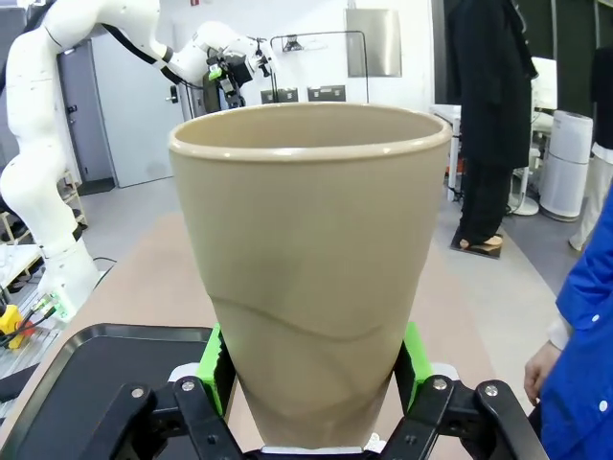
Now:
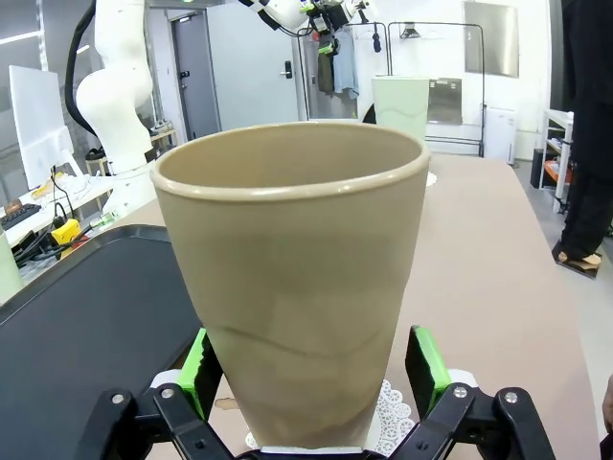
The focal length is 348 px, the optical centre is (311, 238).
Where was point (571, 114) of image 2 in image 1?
[457, 108]
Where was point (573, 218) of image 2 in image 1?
[469, 207]
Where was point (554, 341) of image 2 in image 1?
[474, 368]
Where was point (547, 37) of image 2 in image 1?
[429, 35]
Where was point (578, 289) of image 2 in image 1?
[484, 271]
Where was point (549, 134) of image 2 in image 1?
hidden
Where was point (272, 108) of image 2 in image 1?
[161, 135]
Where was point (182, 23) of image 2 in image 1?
[67, 55]
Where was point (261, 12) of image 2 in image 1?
[163, 69]
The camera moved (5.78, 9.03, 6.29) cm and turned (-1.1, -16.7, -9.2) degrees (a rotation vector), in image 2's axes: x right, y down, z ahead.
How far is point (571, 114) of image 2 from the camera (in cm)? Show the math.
Match in image 1: (457, 108)
Lens distortion: too large to triangulate
Depth ≈ 216.4 cm
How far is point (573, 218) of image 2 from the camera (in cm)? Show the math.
Match in image 1: (469, 207)
Lens distortion: too large to triangulate
Depth ≈ 161.2 cm
